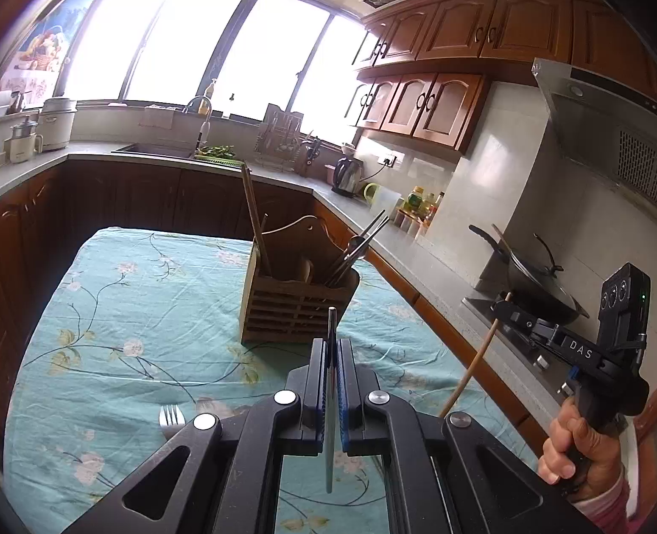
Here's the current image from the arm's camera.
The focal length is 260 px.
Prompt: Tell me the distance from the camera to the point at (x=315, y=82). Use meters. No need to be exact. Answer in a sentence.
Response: From where the picture was taken, the point at (x=315, y=82) is about 1.7 m away.

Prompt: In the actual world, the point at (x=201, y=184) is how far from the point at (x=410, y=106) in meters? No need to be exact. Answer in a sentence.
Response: From the point at (x=201, y=184) to the point at (x=410, y=106) it is 1.3 m.

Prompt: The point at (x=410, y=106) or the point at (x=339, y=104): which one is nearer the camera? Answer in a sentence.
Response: Of the point at (x=410, y=106) and the point at (x=339, y=104), the camera is closer to the point at (x=410, y=106).

